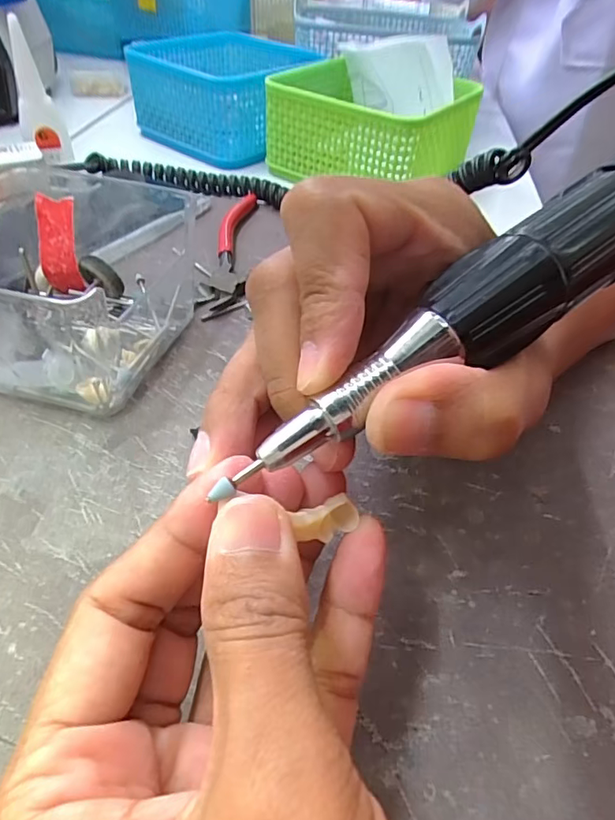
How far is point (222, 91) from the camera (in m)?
0.425
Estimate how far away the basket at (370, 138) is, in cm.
40.8
